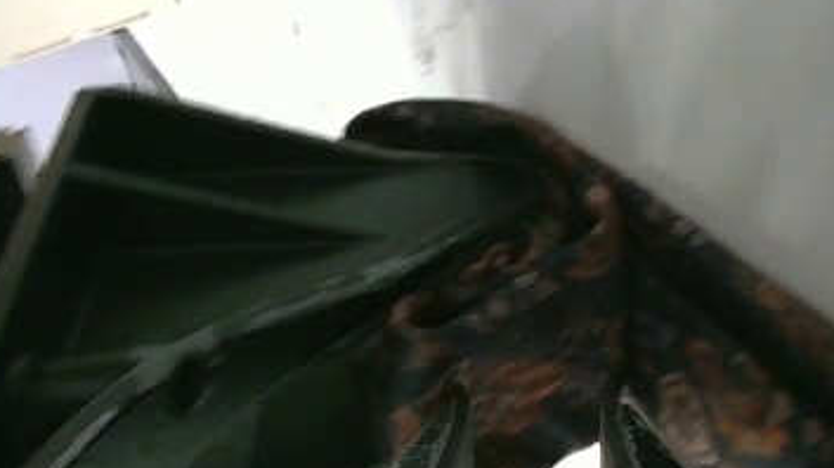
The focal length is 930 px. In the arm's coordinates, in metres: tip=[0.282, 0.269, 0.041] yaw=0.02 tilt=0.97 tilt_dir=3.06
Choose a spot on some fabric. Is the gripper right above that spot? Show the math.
Fabric: pixel (608, 296)
Spot straight below the gripper: (661, 352)
Offset right in the picture ≈ -0.010 m
Offset up in the picture ≈ 0.008 m
Picture right, in the arm's axes = (cos(yaw), sin(yaw)) = (cos(0.02), sin(0.02)) = (1.000, 0.020)
Picture up, in the arm's axes = (-sin(yaw), cos(yaw)) = (-0.020, 1.000)
Move = offset right × picture right + offset up × picture up = -0.010 × (1.000, 0.020) + 0.008 × (-0.020, 1.000) = (-0.010, 0.008) m
Target = tip + move = (0.282, 0.269) + (-0.010, 0.008) = (0.272, 0.277) m
Distance to move = √((-0.010)² + 0.008²) = 0.013 m
Lined up (within 0.02 m)? 0.013 < 0.02, so yes
